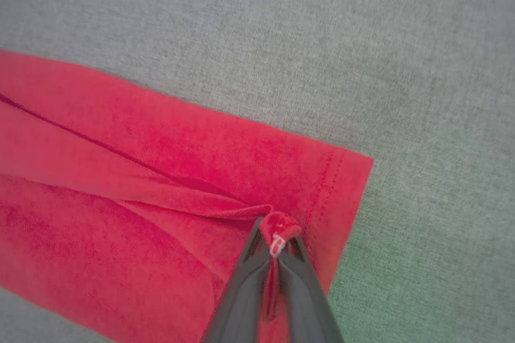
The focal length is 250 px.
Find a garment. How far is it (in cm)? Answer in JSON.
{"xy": [118, 182], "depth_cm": 12.0}
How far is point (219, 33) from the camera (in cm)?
13.2
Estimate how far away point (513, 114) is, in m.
0.114
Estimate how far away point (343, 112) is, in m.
0.121
